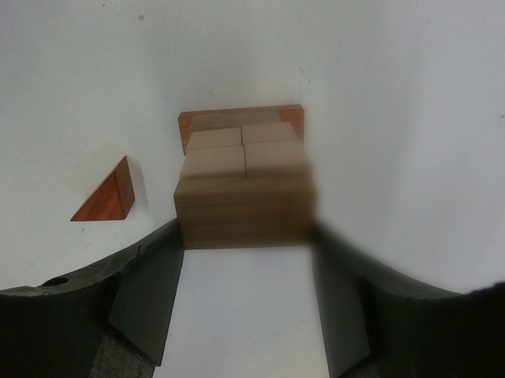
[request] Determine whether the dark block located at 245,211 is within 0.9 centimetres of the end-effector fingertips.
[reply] No
